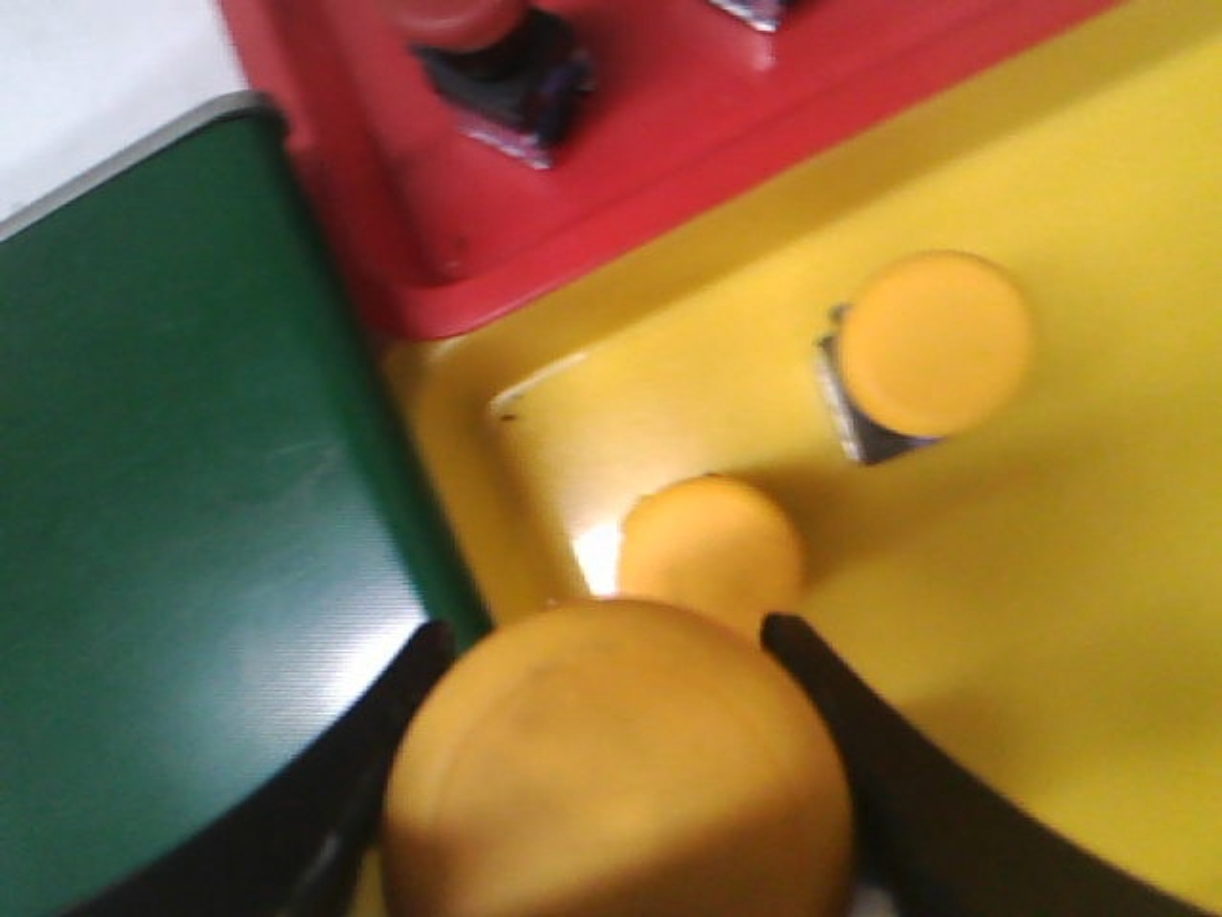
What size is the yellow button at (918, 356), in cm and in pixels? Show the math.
True size ~ 3.8 cm
Edges: (857, 405), (1011, 282)
Size in the image = sqrt((1011 - 857)**2 + (405 - 282)**2) = 197 px
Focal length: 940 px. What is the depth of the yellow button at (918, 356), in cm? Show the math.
Distance from the camera = focal length * true size / size in the image = 940 * 3.8 / 197 = 18.1 cm
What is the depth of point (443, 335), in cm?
24.8
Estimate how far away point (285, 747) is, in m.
0.208
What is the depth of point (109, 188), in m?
0.227
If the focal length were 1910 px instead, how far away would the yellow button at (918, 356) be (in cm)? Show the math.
Distance from the camera = focal length * true size / size in the image = 1910 * 3.8 / 197 = 36.8 cm
